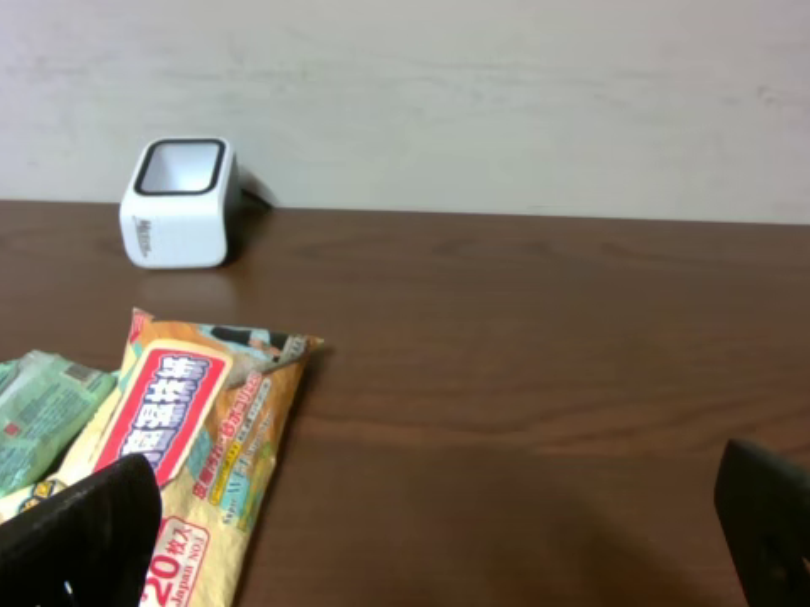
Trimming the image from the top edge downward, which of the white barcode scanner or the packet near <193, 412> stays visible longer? The packet
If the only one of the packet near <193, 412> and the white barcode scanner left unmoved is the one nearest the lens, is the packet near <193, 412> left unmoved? Yes
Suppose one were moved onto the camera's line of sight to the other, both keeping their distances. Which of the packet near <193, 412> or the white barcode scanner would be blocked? The white barcode scanner
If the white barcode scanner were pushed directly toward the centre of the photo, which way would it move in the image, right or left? Right
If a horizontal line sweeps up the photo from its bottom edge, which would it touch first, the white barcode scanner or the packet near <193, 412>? The packet
